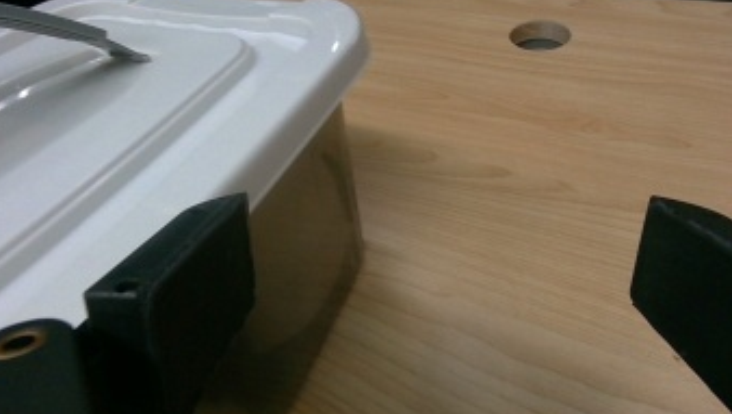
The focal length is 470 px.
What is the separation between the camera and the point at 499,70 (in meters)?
0.359

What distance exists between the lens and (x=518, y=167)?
28.7 centimetres

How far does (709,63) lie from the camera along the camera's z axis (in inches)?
12.56

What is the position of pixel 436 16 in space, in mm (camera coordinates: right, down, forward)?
(66, -179, 434)

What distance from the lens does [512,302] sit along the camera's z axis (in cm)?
22.9

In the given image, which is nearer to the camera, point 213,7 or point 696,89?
point 213,7

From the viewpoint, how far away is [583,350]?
0.677ft

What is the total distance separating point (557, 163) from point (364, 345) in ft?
0.528

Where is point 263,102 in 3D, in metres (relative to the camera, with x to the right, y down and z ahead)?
(-0.031, -0.032, 0.145)

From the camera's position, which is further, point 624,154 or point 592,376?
point 624,154

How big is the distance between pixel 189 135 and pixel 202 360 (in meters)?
0.101

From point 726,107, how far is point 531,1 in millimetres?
202

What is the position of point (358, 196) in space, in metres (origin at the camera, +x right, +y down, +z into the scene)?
(-0.004, -0.007, 0.297)

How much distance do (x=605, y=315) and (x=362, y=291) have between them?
119 millimetres

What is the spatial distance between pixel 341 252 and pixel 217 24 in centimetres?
11.6

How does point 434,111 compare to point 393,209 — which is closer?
point 393,209

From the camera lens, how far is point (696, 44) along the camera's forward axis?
1.105 feet

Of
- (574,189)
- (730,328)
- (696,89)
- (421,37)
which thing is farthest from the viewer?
(421,37)

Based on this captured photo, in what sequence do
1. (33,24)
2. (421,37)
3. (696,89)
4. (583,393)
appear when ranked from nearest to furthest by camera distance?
(33,24) → (583,393) → (696,89) → (421,37)

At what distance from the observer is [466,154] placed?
0.304 metres

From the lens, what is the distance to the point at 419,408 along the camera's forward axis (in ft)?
0.672

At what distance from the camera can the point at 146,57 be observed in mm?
189

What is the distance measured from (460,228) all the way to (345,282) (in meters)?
0.072
